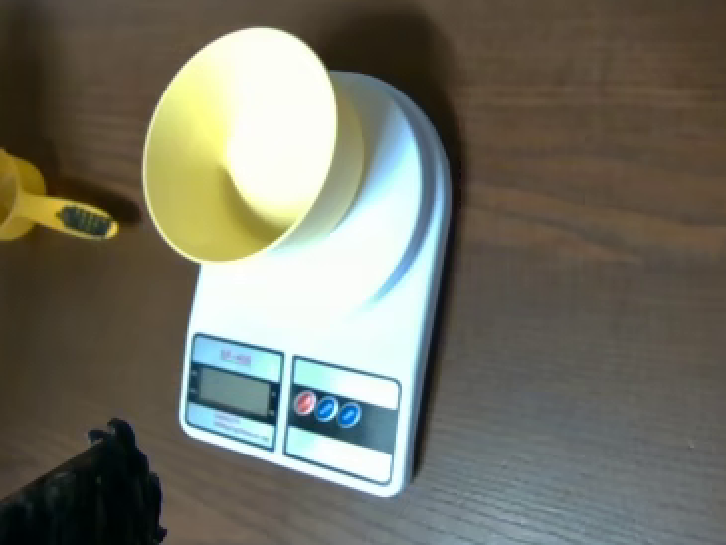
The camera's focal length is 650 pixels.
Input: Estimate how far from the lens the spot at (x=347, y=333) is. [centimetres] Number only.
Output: 34.7
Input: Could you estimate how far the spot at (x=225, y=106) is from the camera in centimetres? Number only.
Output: 36.5
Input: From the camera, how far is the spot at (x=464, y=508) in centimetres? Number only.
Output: 32.9
